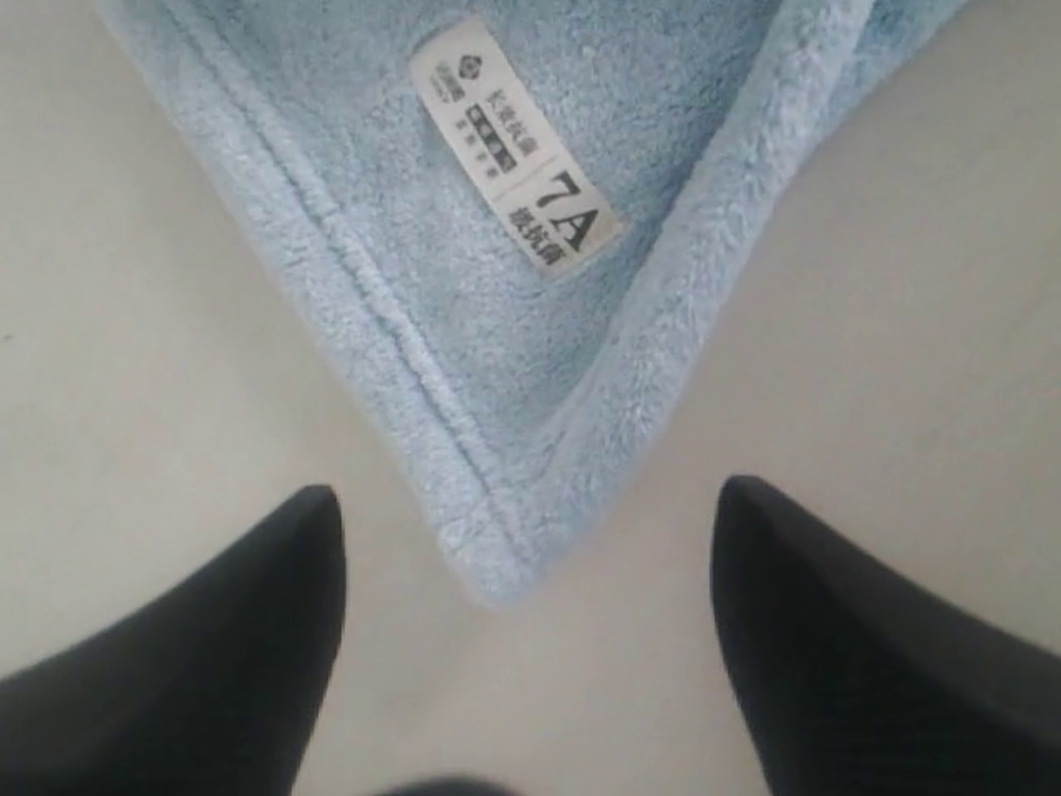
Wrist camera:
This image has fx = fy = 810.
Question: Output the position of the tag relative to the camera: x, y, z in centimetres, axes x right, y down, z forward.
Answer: (-0.4, -4.7, 17.7)

